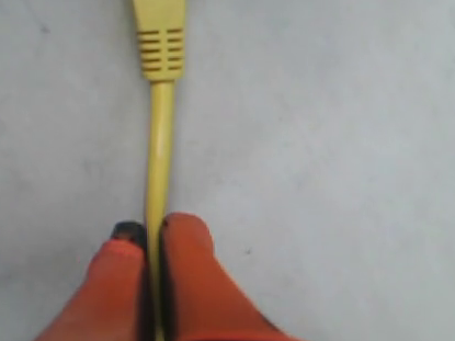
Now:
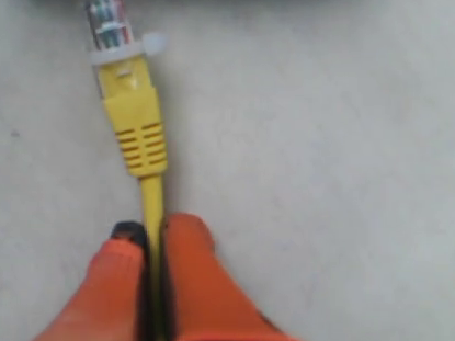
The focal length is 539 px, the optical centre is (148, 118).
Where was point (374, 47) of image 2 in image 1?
out of view
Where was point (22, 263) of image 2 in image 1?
[44, 164]
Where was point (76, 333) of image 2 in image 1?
on the gripper
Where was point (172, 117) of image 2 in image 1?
[200, 21]
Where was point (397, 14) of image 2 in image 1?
out of view
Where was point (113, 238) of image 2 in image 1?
on the gripper
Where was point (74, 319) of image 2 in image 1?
on the gripper
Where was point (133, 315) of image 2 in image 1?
on the gripper
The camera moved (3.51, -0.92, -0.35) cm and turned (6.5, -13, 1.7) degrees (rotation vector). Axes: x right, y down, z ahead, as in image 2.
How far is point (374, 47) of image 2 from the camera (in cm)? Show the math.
In image 1: out of view, so can't triangulate
Depth by eye ≈ 13.0 cm
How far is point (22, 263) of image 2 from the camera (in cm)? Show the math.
In image 1: (44, 164)
Lens distortion: small
Corrected for the turn = (44, 164) rotated by (-6.5, 13, -1.7) degrees = (169, 227)
Shift in x = 169 − 22 = 147 px
Pixels from centre = 169 − 148 = 21 px
Depth = (focal length × move right − pixels from centre × move ahead) ÷ shift = (539 × 3.51 − 21 × (-0.35)) ÷ 147 = (1891.89 − (-7.35)) ÷ 147 = 1899.24 ÷ 147 = 12.9 cm
